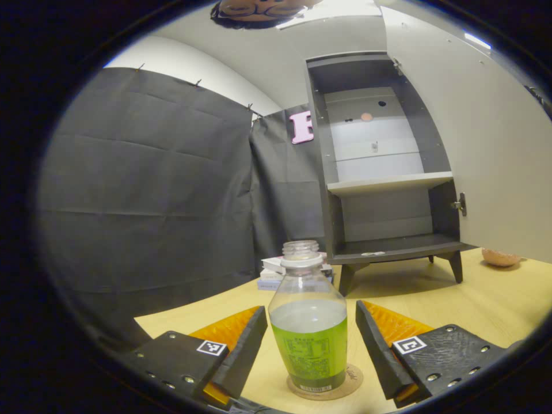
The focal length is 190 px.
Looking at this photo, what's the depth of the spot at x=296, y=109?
50.9 in.
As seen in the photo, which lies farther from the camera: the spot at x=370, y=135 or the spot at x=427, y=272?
The spot at x=370, y=135.
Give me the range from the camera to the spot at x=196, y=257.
35.4 in.
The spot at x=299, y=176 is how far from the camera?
44.7 in.
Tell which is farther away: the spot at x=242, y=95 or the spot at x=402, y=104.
The spot at x=242, y=95.
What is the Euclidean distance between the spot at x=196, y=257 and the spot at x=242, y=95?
84.2 in.
